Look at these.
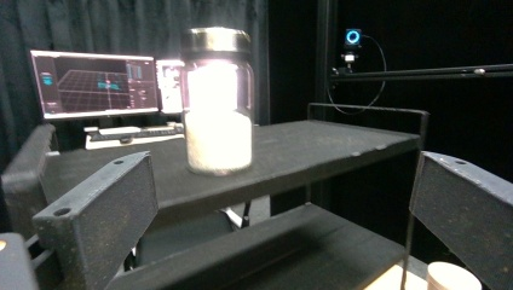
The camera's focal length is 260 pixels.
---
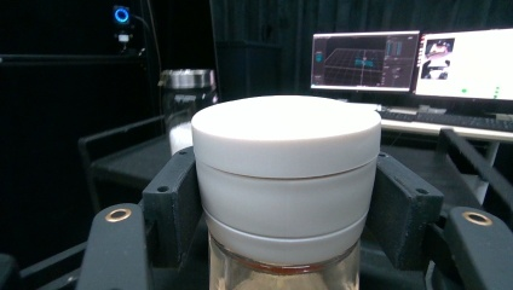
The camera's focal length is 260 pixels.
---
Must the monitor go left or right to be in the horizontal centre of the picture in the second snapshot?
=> Left.
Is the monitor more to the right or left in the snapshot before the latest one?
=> Left.
